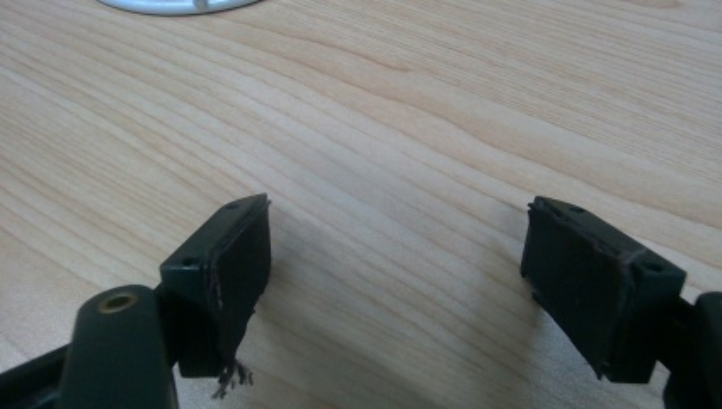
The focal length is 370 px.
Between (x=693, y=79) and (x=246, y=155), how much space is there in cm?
17.3

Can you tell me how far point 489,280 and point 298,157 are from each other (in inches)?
2.84

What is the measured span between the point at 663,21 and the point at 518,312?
154 mm

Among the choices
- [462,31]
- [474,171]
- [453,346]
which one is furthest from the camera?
[462,31]

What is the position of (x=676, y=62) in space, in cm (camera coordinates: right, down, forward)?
(12.8, -5.7, 14.8)

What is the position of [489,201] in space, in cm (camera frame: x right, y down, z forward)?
(4.1, -0.1, 11.7)

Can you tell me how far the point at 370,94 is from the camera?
0.14 m

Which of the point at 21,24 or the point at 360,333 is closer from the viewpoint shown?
the point at 360,333

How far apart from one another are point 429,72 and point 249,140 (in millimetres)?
75

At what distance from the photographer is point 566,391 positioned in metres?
0.09

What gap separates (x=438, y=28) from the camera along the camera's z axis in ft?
0.53

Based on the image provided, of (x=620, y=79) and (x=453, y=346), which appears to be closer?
(x=453, y=346)

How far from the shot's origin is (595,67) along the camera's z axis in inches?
5.80

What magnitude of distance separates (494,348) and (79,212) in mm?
130

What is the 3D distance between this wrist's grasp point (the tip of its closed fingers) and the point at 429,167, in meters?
0.03

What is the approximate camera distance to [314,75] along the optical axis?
0.478 ft

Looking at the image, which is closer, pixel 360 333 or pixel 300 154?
pixel 360 333

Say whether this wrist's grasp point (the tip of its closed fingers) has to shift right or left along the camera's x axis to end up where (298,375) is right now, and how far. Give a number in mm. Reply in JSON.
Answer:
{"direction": "left", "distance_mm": 24}

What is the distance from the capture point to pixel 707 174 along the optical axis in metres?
0.12

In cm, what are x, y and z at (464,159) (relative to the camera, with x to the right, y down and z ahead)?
(3.5, -1.5, 12.6)

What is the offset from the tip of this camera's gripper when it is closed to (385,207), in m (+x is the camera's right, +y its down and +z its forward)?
(-0.001, -0.006, 0.005)

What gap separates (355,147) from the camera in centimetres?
12.9

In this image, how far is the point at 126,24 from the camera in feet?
0.53

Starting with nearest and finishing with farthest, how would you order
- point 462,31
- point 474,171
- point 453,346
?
point 453,346, point 474,171, point 462,31

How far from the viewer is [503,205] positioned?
0.12 meters

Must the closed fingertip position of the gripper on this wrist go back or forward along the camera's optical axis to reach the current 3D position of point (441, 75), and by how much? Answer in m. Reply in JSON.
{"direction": "forward", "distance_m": 0.033}
